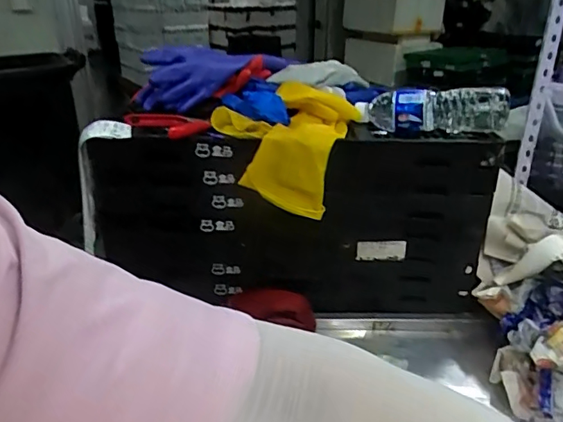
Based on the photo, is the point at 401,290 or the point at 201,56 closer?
the point at 401,290

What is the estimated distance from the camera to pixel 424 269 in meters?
0.792

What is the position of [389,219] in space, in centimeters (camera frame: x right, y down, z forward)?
(16.6, 1.3, 74.8)

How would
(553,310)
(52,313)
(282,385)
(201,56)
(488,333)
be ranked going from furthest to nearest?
1. (201,56)
2. (488,333)
3. (553,310)
4. (282,385)
5. (52,313)

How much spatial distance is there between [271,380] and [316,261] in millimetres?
555

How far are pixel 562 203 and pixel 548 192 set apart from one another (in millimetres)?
29

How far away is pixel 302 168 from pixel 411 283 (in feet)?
0.902

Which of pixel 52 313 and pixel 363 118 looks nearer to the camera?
pixel 52 313

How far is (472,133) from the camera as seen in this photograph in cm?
75.9

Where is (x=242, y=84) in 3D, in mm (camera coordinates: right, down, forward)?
(-71, -230, 892)

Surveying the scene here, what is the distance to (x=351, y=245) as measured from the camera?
2.544 ft

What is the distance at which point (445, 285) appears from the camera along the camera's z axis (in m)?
0.800

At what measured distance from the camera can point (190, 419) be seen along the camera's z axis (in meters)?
0.210

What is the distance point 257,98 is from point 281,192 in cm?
15.8

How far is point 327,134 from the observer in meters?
0.735

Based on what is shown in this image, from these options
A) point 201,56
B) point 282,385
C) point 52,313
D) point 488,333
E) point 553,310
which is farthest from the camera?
point 201,56

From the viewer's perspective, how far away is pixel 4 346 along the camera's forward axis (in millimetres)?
178

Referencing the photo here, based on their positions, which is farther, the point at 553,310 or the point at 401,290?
the point at 401,290

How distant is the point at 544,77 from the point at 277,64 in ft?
1.526

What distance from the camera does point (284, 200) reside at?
712 mm

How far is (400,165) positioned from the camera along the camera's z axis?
28.35 inches

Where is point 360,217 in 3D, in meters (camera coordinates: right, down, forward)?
(0.122, 0.009, 0.757)

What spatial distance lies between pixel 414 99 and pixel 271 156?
241mm
